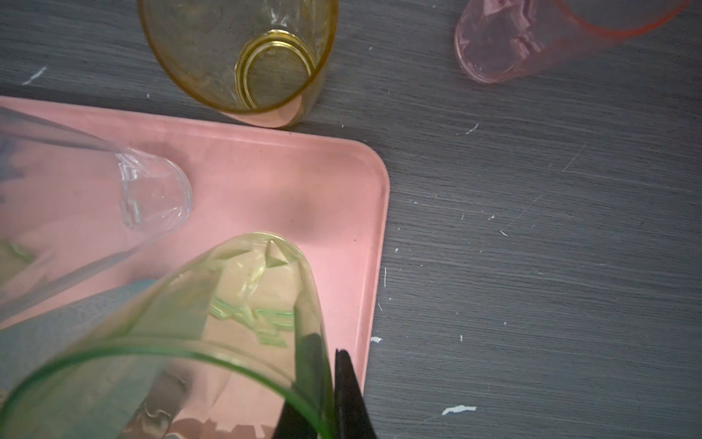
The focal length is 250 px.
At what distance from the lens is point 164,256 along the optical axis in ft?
0.681

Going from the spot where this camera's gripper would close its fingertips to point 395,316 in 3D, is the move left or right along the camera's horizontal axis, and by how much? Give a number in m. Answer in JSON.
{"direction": "right", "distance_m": 0.054}

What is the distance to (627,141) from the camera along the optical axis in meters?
0.206

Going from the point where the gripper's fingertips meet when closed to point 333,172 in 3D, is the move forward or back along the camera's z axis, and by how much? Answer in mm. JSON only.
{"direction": "forward", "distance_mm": 106}

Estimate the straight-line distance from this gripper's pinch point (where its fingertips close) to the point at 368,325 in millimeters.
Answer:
129

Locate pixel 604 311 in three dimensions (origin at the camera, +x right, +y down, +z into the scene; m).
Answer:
(0.251, 0.079, 0.229)

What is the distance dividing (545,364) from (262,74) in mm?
353

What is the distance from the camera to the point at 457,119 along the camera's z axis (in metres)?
0.200

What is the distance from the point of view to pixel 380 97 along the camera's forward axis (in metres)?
0.195

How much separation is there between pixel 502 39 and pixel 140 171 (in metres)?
0.267

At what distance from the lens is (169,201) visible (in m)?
0.200

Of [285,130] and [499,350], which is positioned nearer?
[285,130]

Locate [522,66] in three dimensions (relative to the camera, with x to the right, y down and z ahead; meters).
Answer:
(0.118, -0.093, 0.156)

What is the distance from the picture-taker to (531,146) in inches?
8.06

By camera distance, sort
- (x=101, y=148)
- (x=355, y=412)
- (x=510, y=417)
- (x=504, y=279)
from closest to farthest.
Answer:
(x=355, y=412) → (x=101, y=148) → (x=504, y=279) → (x=510, y=417)

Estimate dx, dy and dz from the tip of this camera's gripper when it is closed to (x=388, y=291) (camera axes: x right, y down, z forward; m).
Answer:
(0.047, 0.009, 0.126)

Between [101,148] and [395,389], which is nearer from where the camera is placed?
[101,148]

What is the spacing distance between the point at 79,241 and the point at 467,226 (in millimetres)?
328

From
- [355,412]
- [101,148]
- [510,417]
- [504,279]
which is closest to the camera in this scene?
[355,412]

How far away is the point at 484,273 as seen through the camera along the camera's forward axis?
220 millimetres

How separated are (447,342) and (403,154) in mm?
168

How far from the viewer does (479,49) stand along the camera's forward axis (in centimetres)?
16.7

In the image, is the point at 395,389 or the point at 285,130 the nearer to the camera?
the point at 285,130

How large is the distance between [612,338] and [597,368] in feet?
0.100

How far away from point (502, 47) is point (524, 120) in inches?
3.04

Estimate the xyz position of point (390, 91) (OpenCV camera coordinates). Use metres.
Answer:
(0.042, -0.097, 0.195)

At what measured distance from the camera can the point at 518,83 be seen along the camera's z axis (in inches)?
7.75
